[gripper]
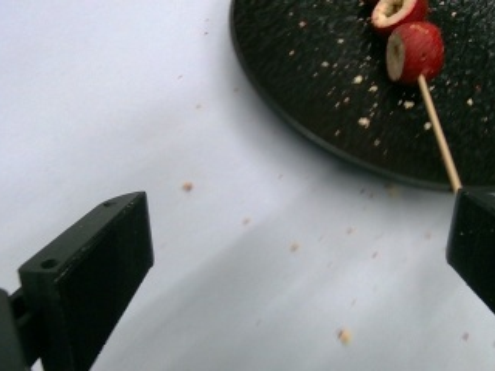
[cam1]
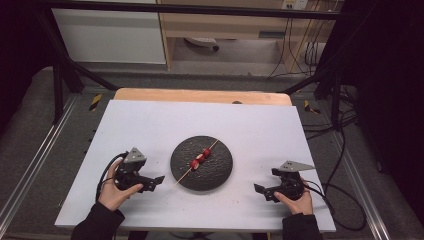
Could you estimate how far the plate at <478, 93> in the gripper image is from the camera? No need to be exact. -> 0.18 m.
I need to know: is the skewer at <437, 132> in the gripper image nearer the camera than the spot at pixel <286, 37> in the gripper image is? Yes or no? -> Yes.
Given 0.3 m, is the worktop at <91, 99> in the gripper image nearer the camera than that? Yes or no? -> Yes.
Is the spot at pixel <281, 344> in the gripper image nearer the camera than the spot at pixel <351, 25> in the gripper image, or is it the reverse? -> The spot at pixel <281, 344> in the gripper image.
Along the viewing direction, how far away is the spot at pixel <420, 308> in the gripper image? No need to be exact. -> 0.14 m.
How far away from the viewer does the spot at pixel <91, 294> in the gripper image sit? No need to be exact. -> 0.07 m.
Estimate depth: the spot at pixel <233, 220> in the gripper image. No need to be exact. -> 0.15 m.
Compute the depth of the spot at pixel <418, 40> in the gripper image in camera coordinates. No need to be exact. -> 0.16 m.
